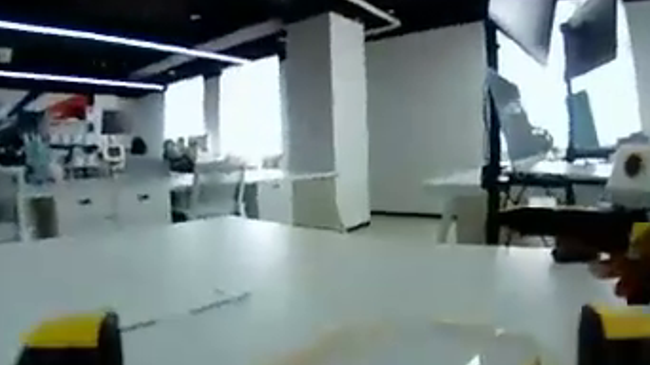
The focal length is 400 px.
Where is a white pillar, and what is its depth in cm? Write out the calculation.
Pixel: (324, 69)
Opposite edges: (288, 122), (366, 119)
Size in pixels = √((366 - 288)² + (122 - 119)²) = 78 px
Physical size ≈ 95.7 cm
Distance from the camera = focal length × physical size / size in pixels = 400 × 95.7 / 78 = 490.8 cm
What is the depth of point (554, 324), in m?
0.398
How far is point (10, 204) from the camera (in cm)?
146.7
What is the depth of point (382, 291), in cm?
58.7
